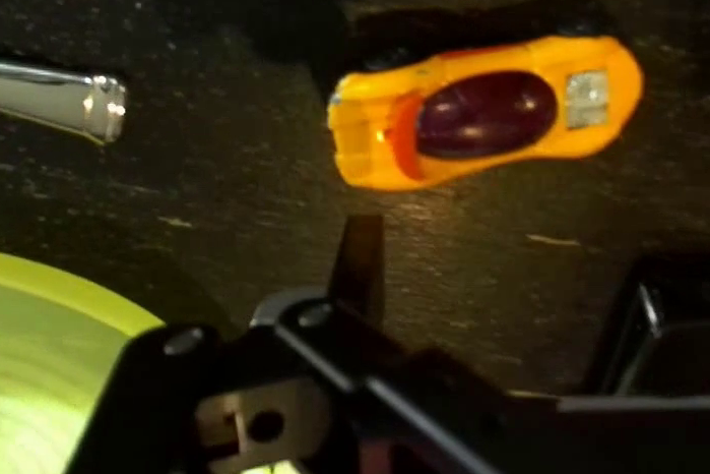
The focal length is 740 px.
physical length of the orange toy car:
0.075 m
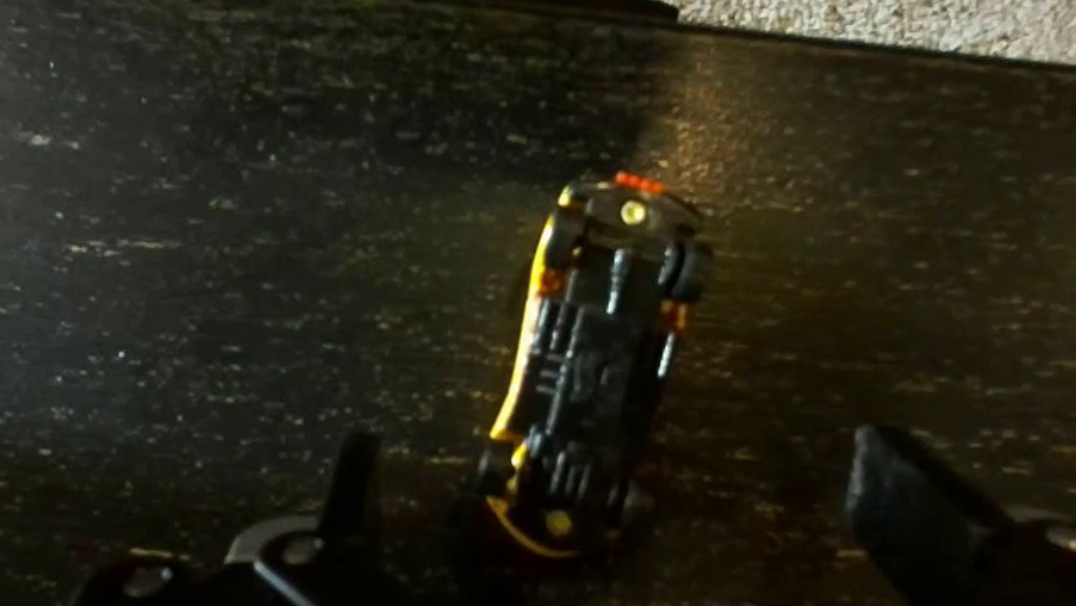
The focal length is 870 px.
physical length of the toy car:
0.074 m
